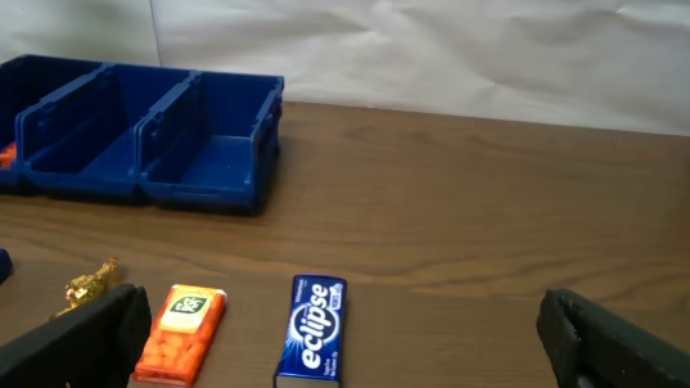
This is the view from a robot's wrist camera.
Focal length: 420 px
Prompt: lateral delta fingertips to the blue pack @ (309, 362)
Response: 1.0 inches to the left

Prompt: Along the approach axis, how far is the orange box @ (184, 329) ahead of the jaws?
Response: 4.1 inches

Prompt: Need the left-right offset of the orange box @ (184, 329) wrt the fingertips.
Response: 4.1 inches to the left

Prompt: How much further along its pointing direction must the tool tip go to reach the level of the blue pack @ (309, 362)?
Response: 3.3 inches

Prompt: Tool frame: the orange box @ (184, 329)'s up/down offset from the tool axis?
Response: 5.5 inches down

